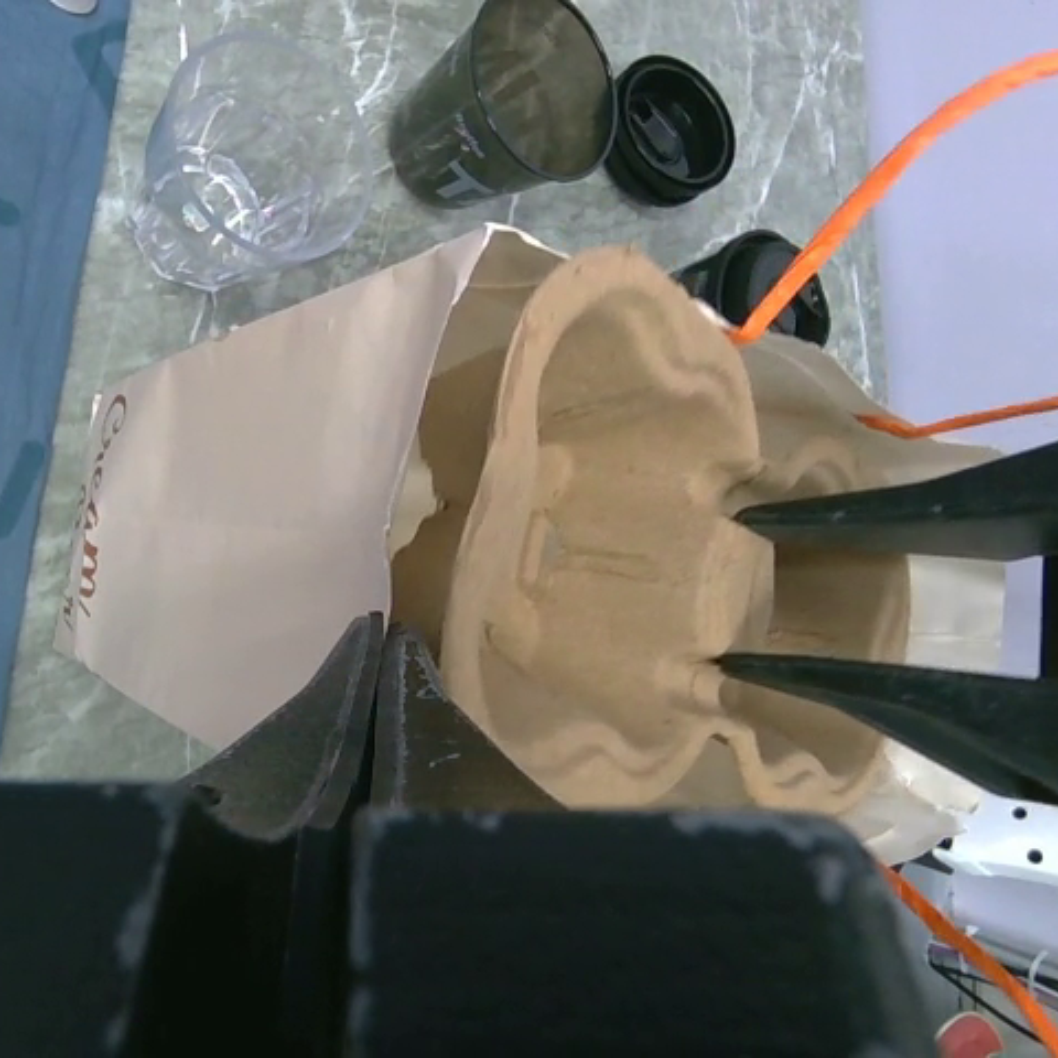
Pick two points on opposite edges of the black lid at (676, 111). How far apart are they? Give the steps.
Actual size ≈ 9.1 cm
Opposite edges: (664, 203), (684, 61)
Size in pixels = √((684 − 664)² + (203 − 61)²) = 143 px
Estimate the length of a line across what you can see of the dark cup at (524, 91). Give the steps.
Actual size ≈ 11.0 cm
Opposite edges: (392, 122), (609, 72)
Size in pixels = √((609 − 392)² + (122 − 72)²) = 223 px
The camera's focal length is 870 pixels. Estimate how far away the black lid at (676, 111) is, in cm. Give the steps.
Distance from the camera = focal length × actual size / size in pixels = 870 × 9.1 / 143 = 55.4 cm
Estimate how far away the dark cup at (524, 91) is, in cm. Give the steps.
Distance from the camera = focal length × actual size / size in pixels = 870 × 11.0 / 223 = 42.9 cm
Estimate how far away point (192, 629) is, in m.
0.225
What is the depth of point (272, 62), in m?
0.416
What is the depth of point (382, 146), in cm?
45.3
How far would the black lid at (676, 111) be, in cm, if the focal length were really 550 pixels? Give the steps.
Distance from the camera = focal length × actual size / size in pixels = 550 × 9.1 / 143 = 35.0 cm
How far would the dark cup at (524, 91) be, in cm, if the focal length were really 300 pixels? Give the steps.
Distance from the camera = focal length × actual size / size in pixels = 300 × 11.0 / 223 = 14.8 cm
